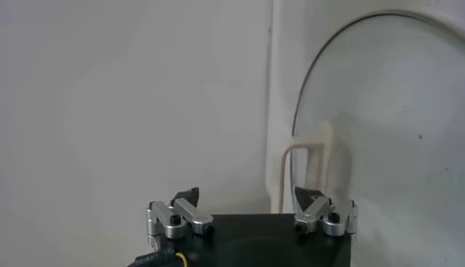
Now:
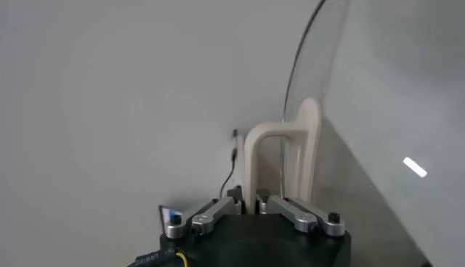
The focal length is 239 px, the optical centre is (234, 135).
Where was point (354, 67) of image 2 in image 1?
[279, 139]
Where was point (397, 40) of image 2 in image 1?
[298, 110]
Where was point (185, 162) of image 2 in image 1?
[121, 254]
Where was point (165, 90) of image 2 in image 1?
[95, 172]
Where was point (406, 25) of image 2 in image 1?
[301, 96]
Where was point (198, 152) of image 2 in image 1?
[136, 240]
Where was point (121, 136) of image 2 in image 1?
[44, 226]
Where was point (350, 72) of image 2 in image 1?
[277, 144]
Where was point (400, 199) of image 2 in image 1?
out of view
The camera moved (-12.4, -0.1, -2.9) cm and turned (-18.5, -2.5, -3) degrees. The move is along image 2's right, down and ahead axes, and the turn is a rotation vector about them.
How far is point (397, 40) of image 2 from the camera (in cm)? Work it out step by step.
Match in image 1: (298, 110)
Lens distortion: small
Corrected for the turn = (298, 110) rotated by (18.5, 2.5, 3) degrees = (319, 30)
Disparity in x = 319 - 397 = -78 px
Pixels from centre = 319 - 234 = 85 px
Depth = (focal length · move right - pixels from centre · move ahead) / disparity = (239 · (-12.4) - 85 · (-2.9)) / (-78) = (-2963.6 - (-246.5)) / (-78) = -2717.1 / (-78) = 34.8 cm
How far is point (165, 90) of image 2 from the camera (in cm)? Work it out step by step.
Match in image 1: (95, 172)
Lens distortion: small
Corrected for the turn = (95, 172) rotated by (18.5, 2.5, 3) degrees = (108, 87)
Disparity in x = 108 - 165 = -57 px
Pixels from centre = 108 - 234 = -126 px
Depth = (focal length · move right - pixels from centre · move ahead) / disparity = (239 · (-12.4) - (-126) · (-2.9)) / (-57) = (-2963.6 - 365.4) / (-57) = -3329 / (-57) = 58.4 cm
